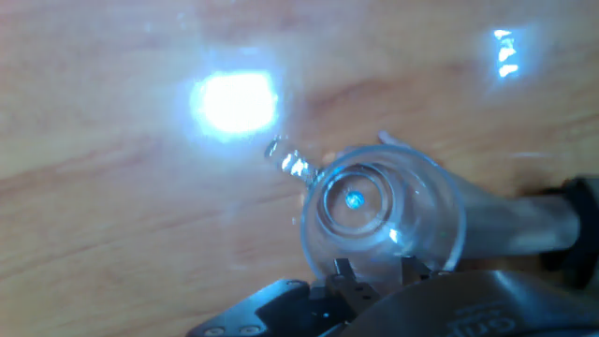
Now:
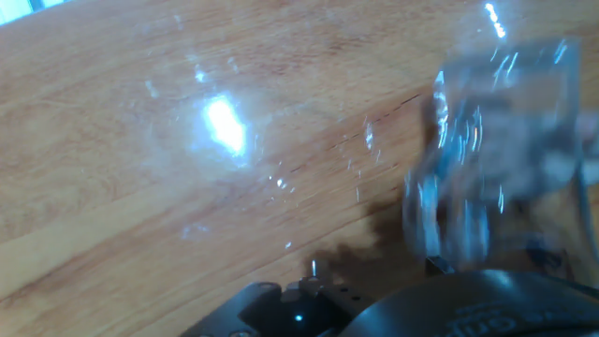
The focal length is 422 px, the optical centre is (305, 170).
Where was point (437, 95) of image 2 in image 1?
hidden
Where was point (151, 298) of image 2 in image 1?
[63, 235]
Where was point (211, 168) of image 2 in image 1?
[142, 120]
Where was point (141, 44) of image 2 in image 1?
out of view
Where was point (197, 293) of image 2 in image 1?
[107, 238]
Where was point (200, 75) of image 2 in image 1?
[147, 27]
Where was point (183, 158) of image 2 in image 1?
[117, 106]
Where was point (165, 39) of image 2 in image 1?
out of view
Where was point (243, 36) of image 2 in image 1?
out of view
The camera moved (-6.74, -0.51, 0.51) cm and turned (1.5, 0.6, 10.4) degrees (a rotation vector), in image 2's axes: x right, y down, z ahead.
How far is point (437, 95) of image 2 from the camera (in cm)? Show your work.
In image 1: hidden, so can't triangulate
Depth by eye ≈ 36.0 cm
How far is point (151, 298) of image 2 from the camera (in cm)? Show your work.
In image 1: (63, 235)
Lens distortion: small
Corrected for the turn = (63, 235) rotated by (-1.5, -0.6, -10.4) degrees = (73, 290)
Disparity in x = 73 - 151 = -78 px
Pixels from centre = 73 - 305 = -232 px
Depth = (focal length × move right - pixels from centre × move ahead) / disparity = (422 × (-6.74) - (-232) × 0.51) / (-78) = (-2844.28 - (-118.32)) / (-78) = -2725.96 / (-78) = 34.9 cm
